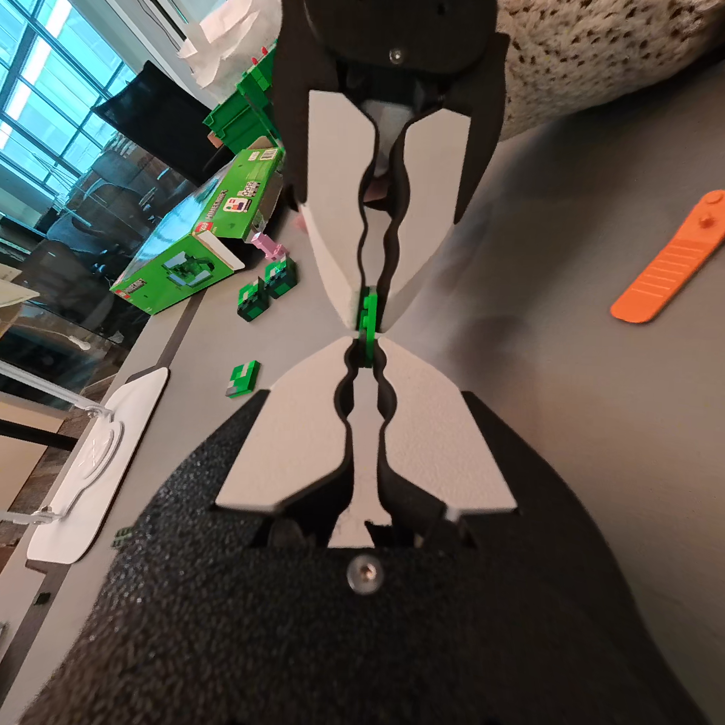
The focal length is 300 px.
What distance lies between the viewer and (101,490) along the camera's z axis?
336 millimetres

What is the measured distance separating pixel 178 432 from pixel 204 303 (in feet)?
0.759

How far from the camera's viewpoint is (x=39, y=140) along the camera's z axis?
3.929m

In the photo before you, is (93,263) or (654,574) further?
(93,263)

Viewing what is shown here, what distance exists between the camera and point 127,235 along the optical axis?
2.978m

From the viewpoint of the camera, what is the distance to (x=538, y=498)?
0.065m

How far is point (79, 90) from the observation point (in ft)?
11.493

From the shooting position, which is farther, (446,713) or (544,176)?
(544,176)

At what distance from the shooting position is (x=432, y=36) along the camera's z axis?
0.374 feet

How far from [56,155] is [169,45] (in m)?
2.410

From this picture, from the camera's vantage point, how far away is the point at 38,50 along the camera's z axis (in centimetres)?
323.9

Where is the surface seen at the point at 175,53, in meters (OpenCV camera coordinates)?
(-1.894, -3.131, 3.086)

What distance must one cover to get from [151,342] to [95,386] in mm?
3296

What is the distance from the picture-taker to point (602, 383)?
13.7 cm

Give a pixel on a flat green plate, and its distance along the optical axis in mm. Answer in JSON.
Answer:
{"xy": [243, 378], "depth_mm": 291}

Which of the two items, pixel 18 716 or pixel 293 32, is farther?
pixel 18 716

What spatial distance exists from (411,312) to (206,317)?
33.8cm

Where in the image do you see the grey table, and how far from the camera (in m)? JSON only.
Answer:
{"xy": [549, 392], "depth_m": 0.147}

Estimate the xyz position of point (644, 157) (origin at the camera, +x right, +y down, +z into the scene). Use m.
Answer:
(0.169, -0.123, 0.182)
